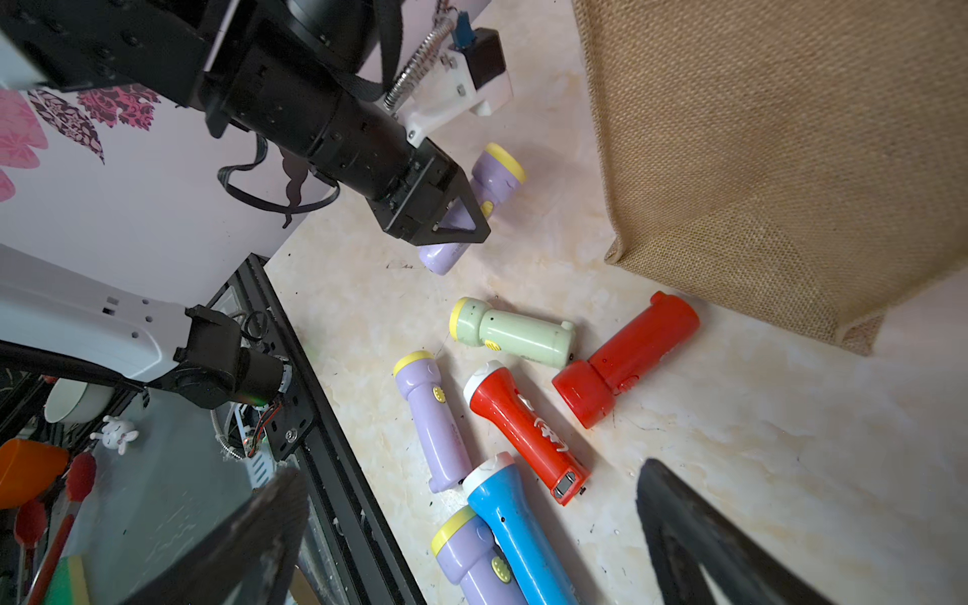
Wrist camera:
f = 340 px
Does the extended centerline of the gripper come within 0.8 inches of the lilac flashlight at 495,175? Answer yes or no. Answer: No.
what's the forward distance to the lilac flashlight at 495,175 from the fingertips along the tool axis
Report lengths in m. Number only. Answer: 0.24
